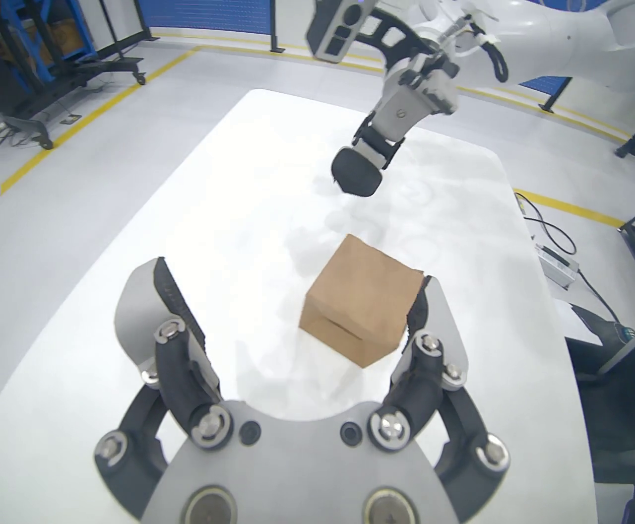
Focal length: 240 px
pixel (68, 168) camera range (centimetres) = 125.8
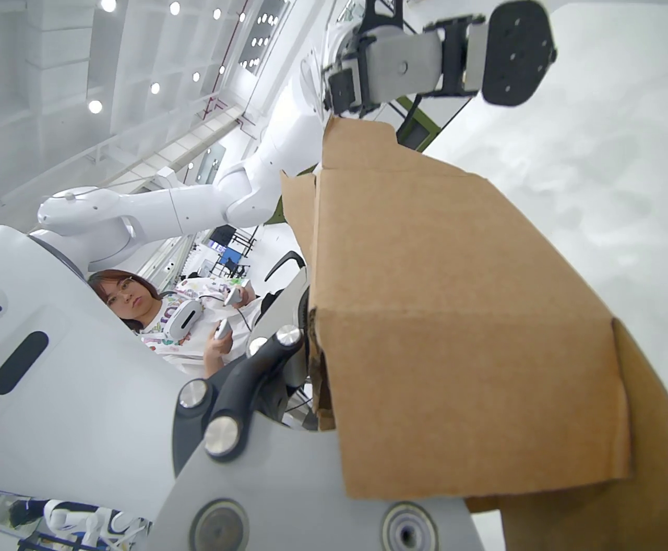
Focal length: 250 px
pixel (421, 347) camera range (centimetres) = 6.0
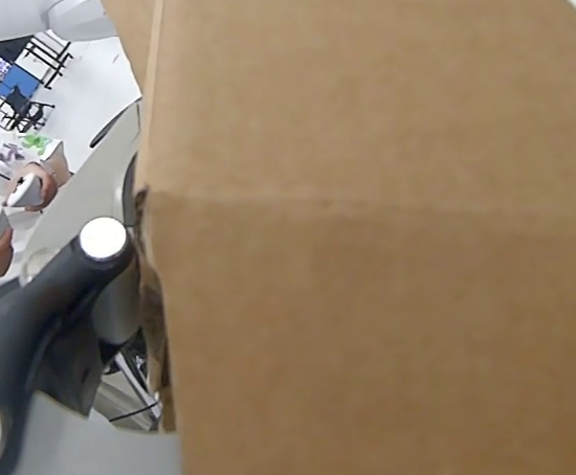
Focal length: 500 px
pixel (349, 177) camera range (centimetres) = 6.8
